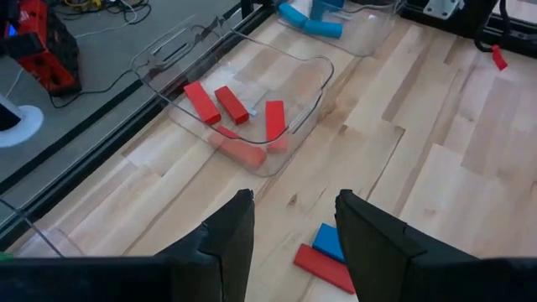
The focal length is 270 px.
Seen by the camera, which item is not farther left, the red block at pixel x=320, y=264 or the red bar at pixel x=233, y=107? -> the red block
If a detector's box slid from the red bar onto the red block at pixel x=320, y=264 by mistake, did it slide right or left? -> right
